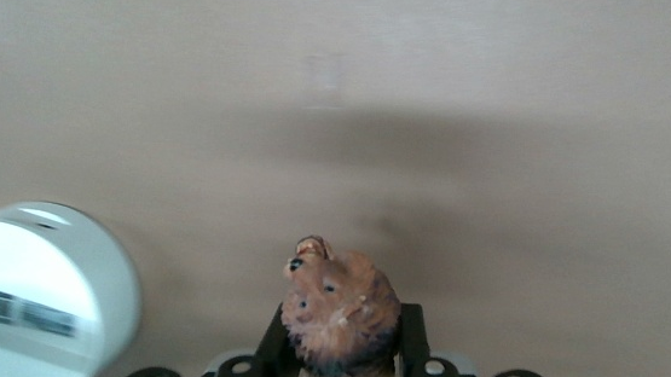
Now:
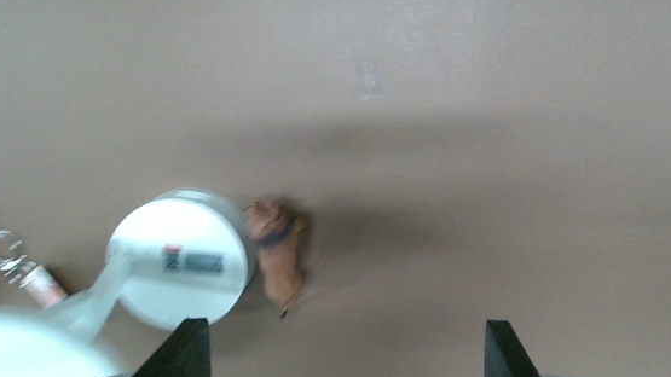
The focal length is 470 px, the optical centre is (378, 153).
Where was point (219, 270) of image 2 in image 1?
[68, 334]
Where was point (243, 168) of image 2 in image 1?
[129, 187]
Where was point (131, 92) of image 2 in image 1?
out of view
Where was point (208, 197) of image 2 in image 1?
[66, 225]
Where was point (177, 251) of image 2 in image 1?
[9, 299]
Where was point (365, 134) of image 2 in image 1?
[310, 163]
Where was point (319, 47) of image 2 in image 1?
[254, 22]
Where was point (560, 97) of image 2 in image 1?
[621, 146]
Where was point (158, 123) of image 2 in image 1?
[16, 106]
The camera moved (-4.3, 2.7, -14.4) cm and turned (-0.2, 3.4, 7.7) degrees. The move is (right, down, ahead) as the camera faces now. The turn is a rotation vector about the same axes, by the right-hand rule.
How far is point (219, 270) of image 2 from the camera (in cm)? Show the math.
Match in image 1: (68, 334)
Lens distortion: small
With the camera's turn undone = (68, 334) rotated by (0.2, -3.4, -7.7) degrees = (55, 383)
Shift in x = 55 − 219 = -164 px
Pixels from centre = 55 − 378 = -323 px
Depth = (focal length × move right − pixels from centre × move ahead) / shift = (470 × (-4.3) − (-323) × (-14.4)) / (-164) = (-2021 − 4651.2) / (-164) = -6672.2 / (-164) = 40.7 cm
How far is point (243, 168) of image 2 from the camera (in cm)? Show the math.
Match in image 1: (129, 187)
Lens distortion: small
With the camera's turn undone = (129, 187) rotated by (0.2, -3.4, -7.7) degrees = (99, 223)
Shift in x = 99 − 243 = -144 px
Pixels from centre = 99 − 378 = -279 px
Depth = (focal length × move right − pixels from centre × move ahead) / shift = (470 × (-4.3) − (-279) × (-14.4)) / (-144) = (-2021 − 4017.6) / (-144) = -6038.6 / (-144) = 41.9 cm
